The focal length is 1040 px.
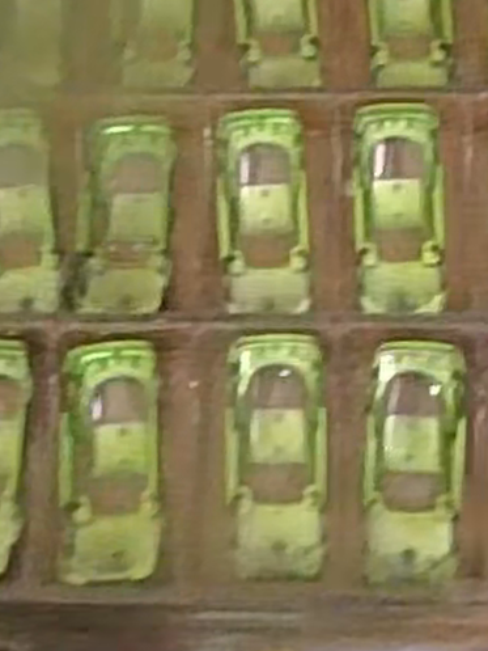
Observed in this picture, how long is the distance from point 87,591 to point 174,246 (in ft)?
0.671

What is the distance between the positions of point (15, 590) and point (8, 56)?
34.1 centimetres

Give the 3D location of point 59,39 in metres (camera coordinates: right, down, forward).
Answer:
(-0.122, -0.189, 0.698)

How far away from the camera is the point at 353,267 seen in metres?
0.632

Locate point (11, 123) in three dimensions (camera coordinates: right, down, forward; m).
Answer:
(-0.143, -0.125, 0.659)

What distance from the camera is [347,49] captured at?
681 millimetres

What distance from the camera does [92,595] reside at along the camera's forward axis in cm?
58.0

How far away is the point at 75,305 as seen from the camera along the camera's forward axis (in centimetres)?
62.3

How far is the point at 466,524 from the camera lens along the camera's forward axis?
57.7 centimetres

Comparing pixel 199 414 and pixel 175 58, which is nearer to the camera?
pixel 199 414

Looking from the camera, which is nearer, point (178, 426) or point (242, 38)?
point (178, 426)

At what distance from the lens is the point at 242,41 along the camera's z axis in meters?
0.682

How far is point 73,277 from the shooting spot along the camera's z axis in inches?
25.23

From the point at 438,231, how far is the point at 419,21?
15.4 cm

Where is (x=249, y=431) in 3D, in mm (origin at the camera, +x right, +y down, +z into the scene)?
(4, 61, 608)

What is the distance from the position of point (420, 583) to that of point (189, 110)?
12.38 inches

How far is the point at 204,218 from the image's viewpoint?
25.42 inches

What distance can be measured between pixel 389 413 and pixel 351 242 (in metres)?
0.110

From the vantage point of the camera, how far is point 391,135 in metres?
0.637

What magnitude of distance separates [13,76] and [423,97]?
0.267m
